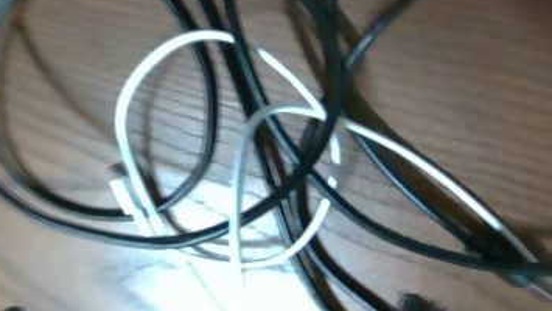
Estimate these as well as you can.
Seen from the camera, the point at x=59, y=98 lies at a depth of 22.7 cm.
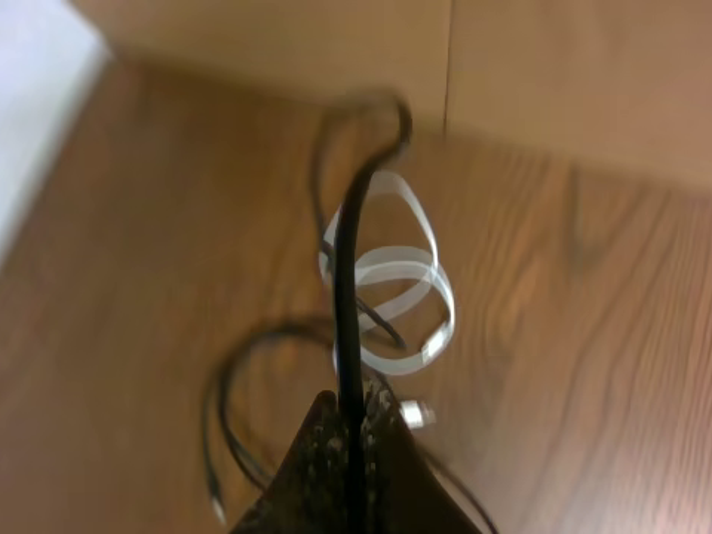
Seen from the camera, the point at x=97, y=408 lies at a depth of 46.2 cm.
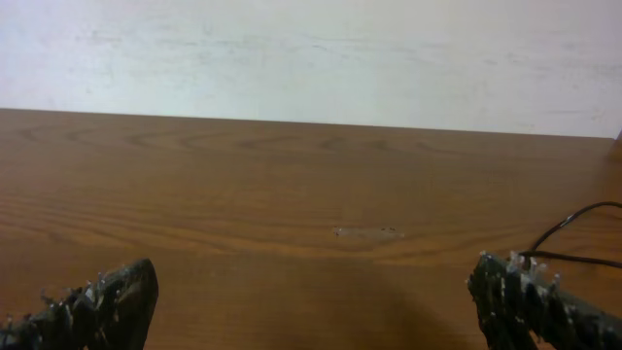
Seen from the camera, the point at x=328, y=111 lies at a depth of 59.6 cm.
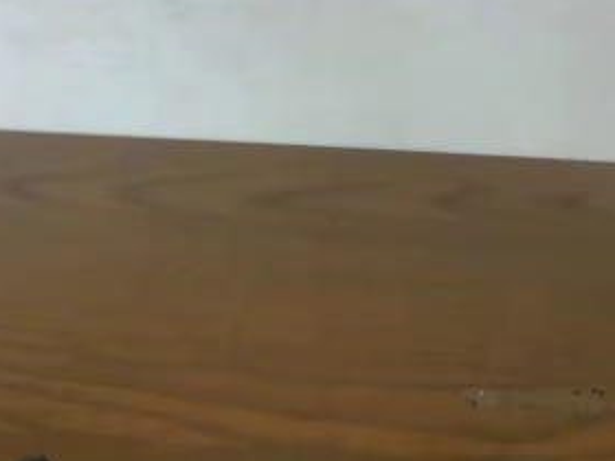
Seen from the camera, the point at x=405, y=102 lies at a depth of 58.8 cm.
